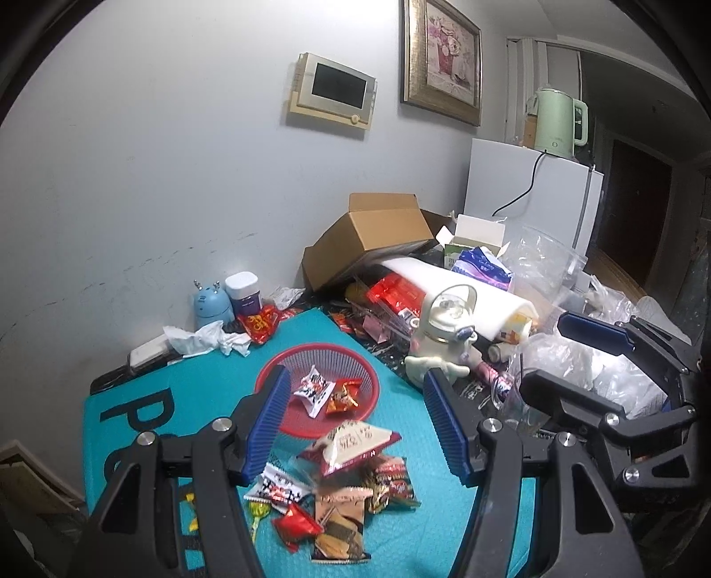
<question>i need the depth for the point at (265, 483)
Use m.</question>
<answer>0.254</answer>
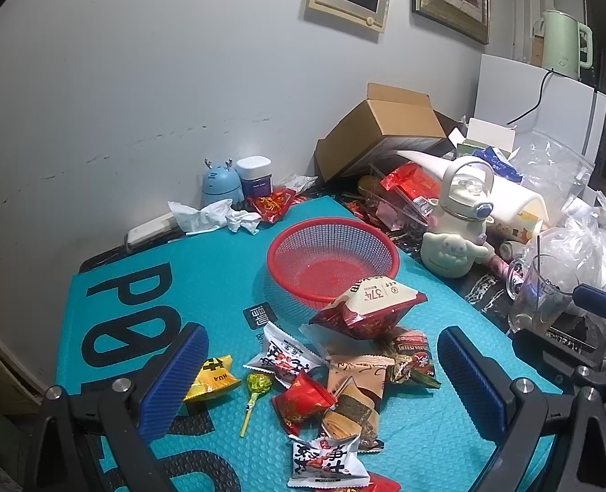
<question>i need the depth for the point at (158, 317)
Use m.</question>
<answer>0.353</answer>
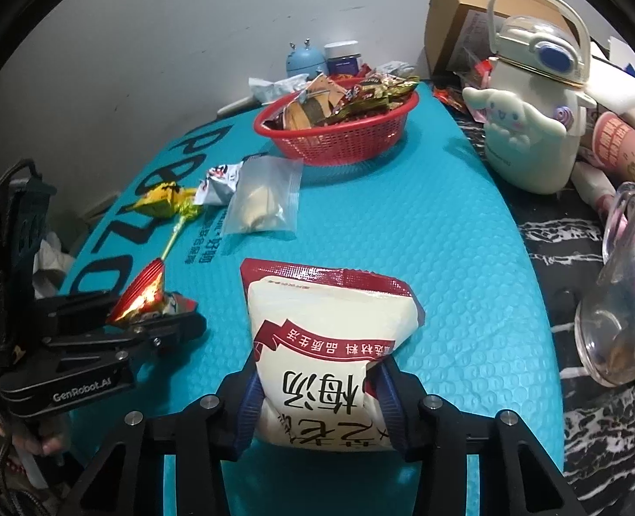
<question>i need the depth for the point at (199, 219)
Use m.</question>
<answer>0.270</answer>
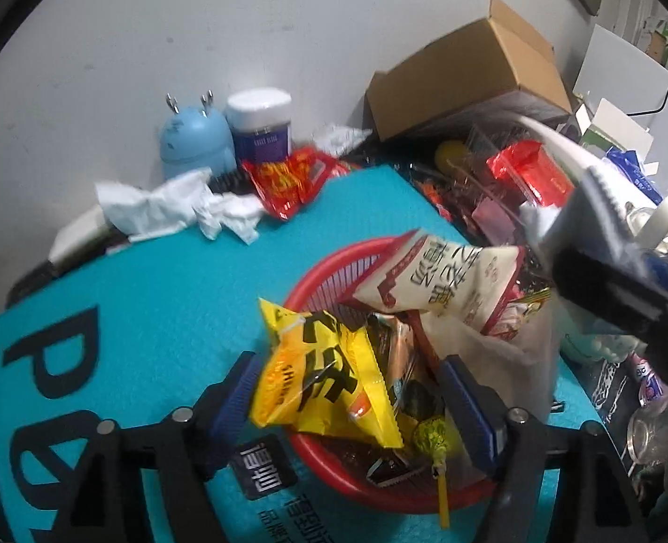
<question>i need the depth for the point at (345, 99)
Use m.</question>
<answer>0.365</answer>
